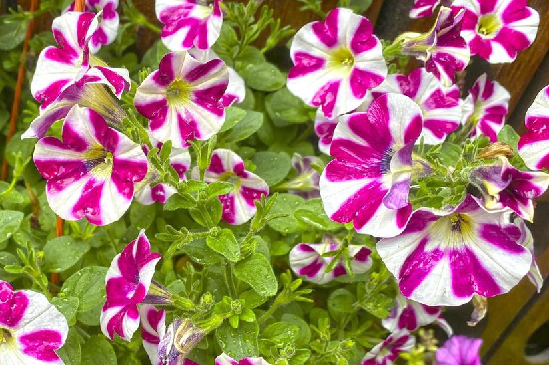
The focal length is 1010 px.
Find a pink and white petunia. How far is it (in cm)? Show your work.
Pixel: (456, 254)
Edge pixels: (383, 260), (530, 251)
Size in pixels = sqrt((530 - 383)^2 + (260 - 251)^2) = 147 px
True size ≈ 7.1 cm
Distance = focal length * true size / size in pixels = 1010 * 7.1 / 147 = 48.8 cm
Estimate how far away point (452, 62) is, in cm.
57.5
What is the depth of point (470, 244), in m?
0.493
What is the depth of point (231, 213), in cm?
58.4
